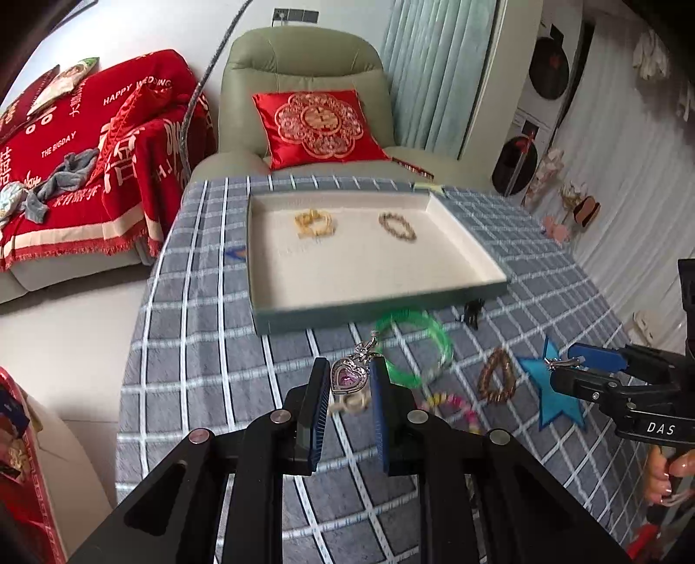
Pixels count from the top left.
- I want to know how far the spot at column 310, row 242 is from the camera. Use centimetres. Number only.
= 31.1
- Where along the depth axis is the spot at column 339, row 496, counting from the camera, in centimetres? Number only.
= 14.3
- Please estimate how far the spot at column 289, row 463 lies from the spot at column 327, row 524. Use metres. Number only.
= 0.119
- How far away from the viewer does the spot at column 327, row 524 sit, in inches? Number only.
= 5.0
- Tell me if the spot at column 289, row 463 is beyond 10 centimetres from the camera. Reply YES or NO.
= NO
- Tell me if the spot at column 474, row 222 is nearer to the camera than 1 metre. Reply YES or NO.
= YES
